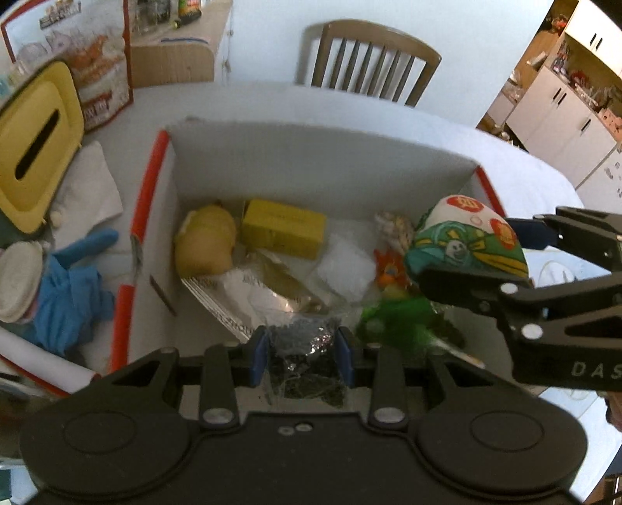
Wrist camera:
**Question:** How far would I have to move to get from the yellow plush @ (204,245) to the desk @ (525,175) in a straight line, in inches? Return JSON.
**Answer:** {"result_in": 23.8}

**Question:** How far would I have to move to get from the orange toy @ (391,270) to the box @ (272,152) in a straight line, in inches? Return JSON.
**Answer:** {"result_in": 5.5}

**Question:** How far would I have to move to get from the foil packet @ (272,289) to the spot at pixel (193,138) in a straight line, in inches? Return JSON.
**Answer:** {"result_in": 4.7}

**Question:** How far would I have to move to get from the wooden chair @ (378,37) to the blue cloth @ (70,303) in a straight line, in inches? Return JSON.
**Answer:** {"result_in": 38.9}

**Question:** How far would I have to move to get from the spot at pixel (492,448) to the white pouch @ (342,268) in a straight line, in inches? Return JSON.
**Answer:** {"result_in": 7.7}

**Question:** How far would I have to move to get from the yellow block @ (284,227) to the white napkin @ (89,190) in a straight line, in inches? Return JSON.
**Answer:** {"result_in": 8.6}

